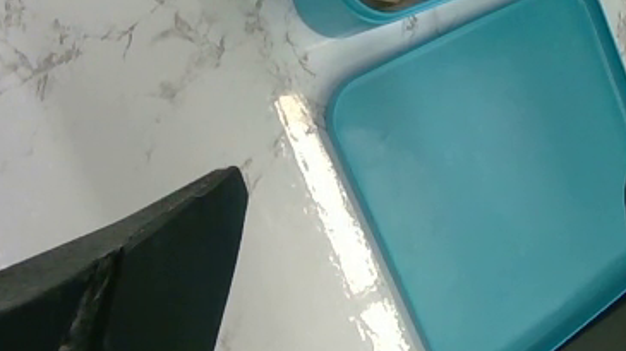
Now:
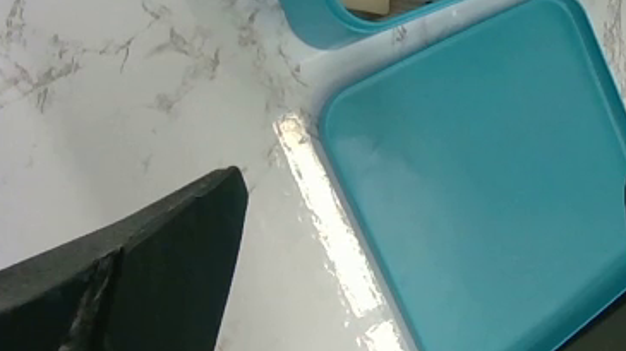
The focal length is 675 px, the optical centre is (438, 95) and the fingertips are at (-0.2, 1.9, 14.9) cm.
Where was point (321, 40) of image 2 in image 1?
[330, 28]
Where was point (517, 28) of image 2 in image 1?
[529, 18]
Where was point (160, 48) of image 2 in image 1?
[164, 34]
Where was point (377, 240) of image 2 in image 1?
[383, 233]
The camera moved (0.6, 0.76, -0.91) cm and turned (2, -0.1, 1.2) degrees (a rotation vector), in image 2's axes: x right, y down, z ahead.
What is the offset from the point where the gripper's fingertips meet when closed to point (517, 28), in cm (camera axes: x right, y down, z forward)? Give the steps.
In image 1: (529, 18)
Lens distortion: small, but the point shifts too little to triangulate reliably
Depth ~ 40.2 cm
Right of the camera = (x - centre x) * depth / focal length = (517 - 438) * 40.2 / 675 = 4.7 cm
Down from the camera = (y - centre y) * depth / focal length = (28 - 95) * 40.2 / 675 = -4.0 cm
Offset = (right, down, depth) - fingertips = (4.7, -4.0, 40.2) - (-0.2, 1.9, 14.9) = (4.9, -5.9, 25.3) cm
Would closing now pinch that exact spot? no
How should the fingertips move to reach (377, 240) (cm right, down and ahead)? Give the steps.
In image 1: (383, 233)
Lens distortion: small
With the camera's turn undone = (383, 233) rotated by (-2, 0.1, -1.2) degrees = (387, 259)
Shift in y = 259 - 240 = 19 px
Pixels from centre = 259 - 95 = 164 px
Depth = (focal length * move down - pixels from centre * move ahead) / shift = (675 * 0.76 - 164 * (-0.91)) / 19 = (513 - (-149.24)) / 19 = 662.24 / 19 = 34.9 cm
Right of the camera = (x - centre x) * depth / focal length = (377 - 438) * 34.9 / 675 = -3.2 cm
Down from the camera = (y - centre y) * depth / focal length = (240 - 95) * 34.9 / 675 = 7.5 cm
Offset = (right, down, depth) - fingertips = (-3.2, 7.5, 34.9) - (-0.2, 1.9, 14.9) = (-3.0, 5.6, 20.0) cm
Would closing now pinch that exact spot? no
